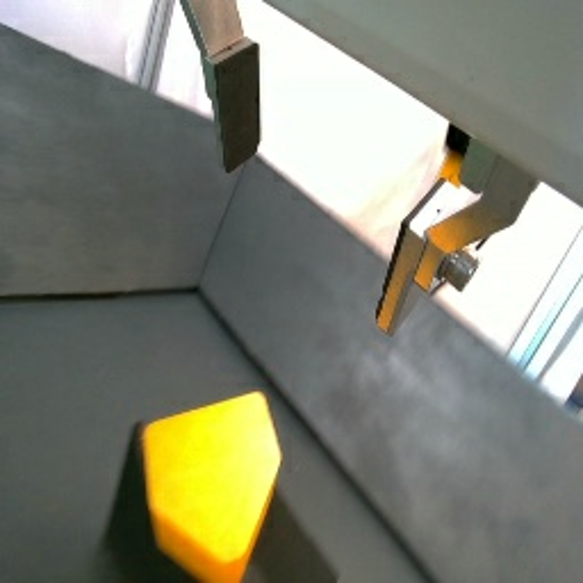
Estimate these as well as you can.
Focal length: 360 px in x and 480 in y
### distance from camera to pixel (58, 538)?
8.7in.

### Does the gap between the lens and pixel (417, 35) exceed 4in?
Nope.

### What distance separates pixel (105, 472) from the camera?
10.4in.

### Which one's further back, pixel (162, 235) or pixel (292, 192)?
Pixel (292, 192).

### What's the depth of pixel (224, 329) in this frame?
19.0in.

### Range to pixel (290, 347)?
17.7in.

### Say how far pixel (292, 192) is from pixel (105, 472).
15.8in.

